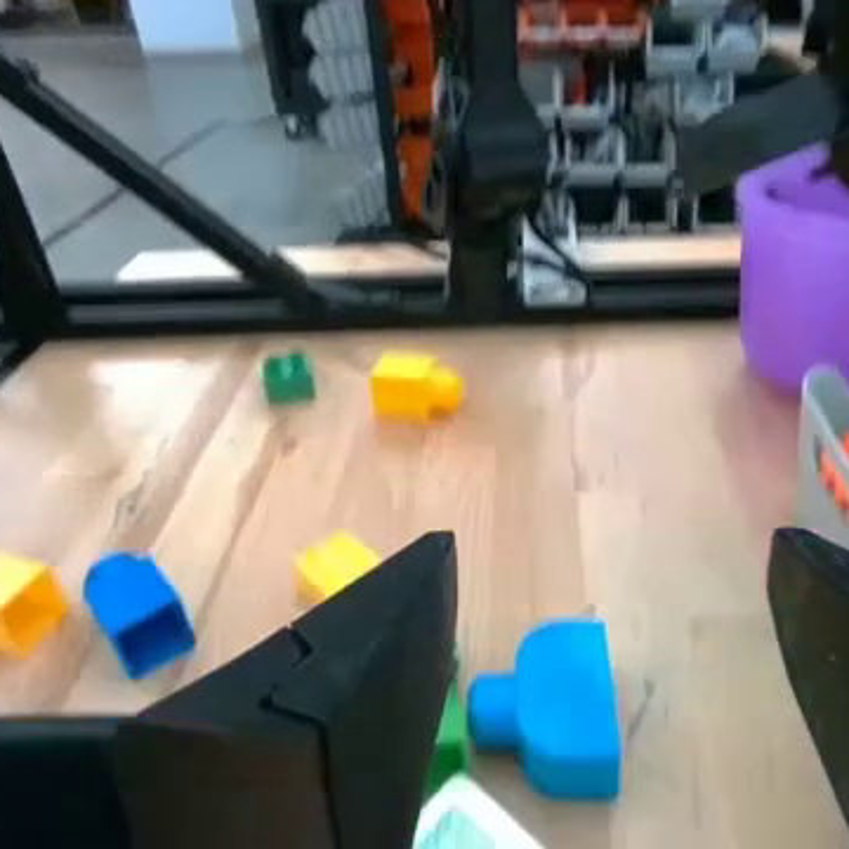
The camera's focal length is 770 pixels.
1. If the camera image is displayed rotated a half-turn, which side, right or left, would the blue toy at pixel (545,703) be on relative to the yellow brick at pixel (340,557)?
left
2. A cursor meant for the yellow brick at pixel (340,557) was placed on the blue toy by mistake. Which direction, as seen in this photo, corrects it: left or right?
left
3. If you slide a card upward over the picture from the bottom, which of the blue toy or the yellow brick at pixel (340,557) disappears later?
the yellow brick
